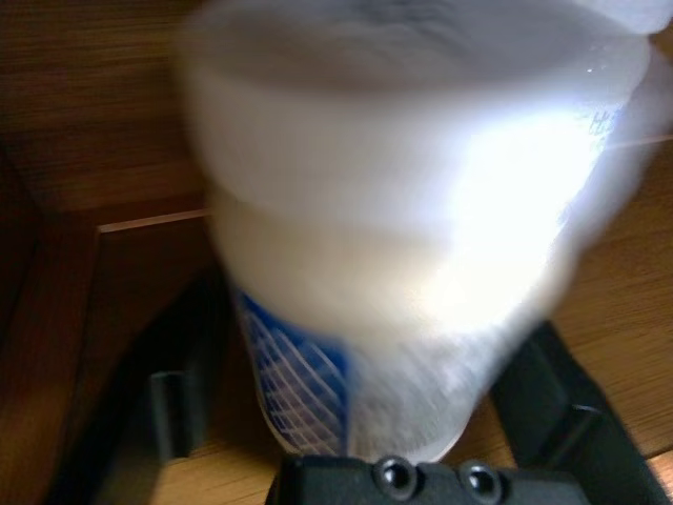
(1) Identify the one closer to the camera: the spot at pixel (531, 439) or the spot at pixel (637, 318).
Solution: spot at pixel (531, 439)
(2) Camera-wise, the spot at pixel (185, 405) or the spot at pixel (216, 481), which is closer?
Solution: spot at pixel (185, 405)
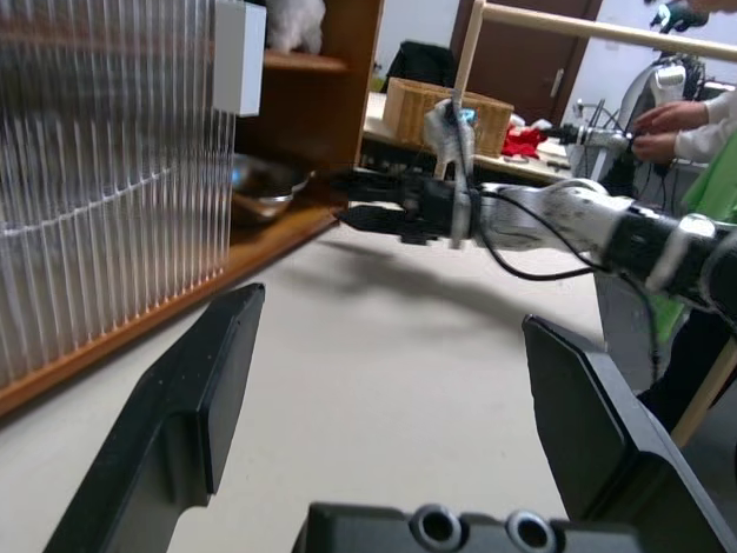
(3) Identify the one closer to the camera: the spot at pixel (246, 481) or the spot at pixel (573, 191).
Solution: spot at pixel (246, 481)
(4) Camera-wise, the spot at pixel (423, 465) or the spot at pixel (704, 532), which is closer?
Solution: spot at pixel (704, 532)
